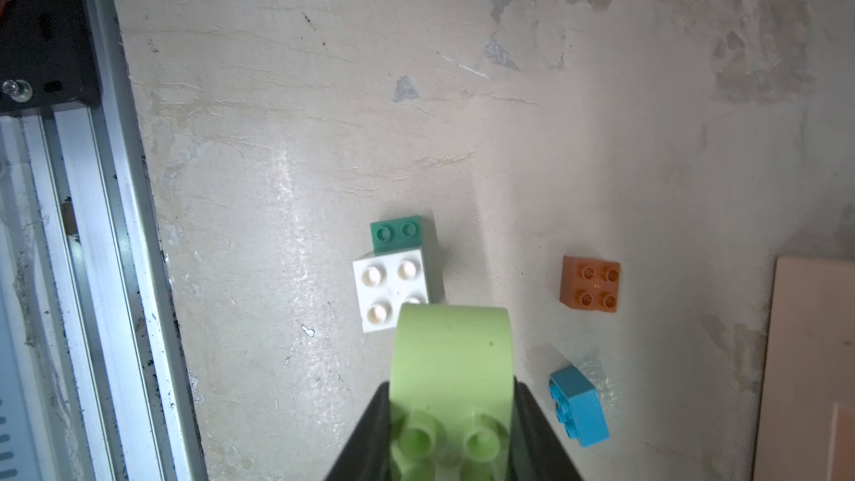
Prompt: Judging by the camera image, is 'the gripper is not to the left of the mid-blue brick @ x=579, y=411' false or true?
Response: false

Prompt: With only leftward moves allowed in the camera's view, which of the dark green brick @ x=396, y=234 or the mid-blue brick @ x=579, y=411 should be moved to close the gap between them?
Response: the mid-blue brick

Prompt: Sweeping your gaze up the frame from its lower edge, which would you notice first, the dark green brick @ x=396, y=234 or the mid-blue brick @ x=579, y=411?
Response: the mid-blue brick

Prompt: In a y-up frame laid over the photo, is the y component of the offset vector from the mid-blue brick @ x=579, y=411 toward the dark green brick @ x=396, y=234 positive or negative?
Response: positive

